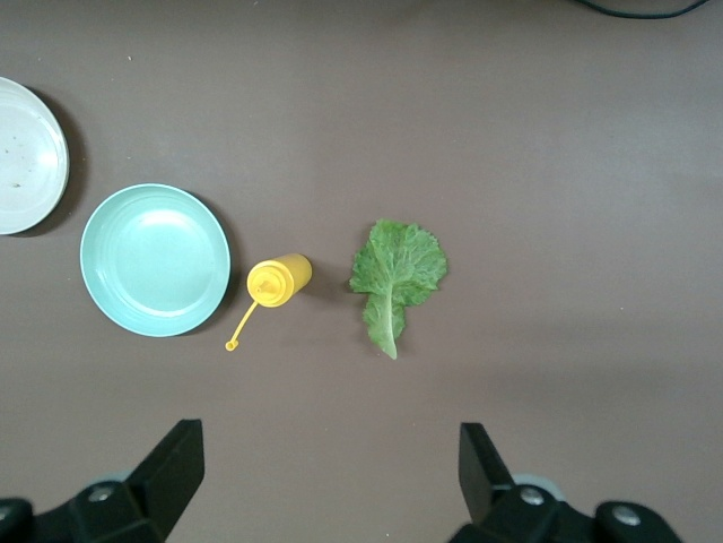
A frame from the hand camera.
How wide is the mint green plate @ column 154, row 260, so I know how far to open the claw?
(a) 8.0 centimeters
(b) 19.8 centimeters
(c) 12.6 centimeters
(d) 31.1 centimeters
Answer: b
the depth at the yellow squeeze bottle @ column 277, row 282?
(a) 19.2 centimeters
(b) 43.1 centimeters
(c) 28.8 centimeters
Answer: b
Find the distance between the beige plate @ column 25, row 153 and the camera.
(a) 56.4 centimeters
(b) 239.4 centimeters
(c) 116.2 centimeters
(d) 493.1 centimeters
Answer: a
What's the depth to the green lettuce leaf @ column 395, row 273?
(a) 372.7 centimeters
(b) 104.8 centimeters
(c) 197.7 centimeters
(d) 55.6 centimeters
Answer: d
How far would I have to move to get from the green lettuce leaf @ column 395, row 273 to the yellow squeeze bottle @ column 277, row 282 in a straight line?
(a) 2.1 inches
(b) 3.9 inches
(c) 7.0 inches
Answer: c
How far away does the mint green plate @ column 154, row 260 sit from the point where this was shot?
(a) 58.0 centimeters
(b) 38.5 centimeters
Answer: a
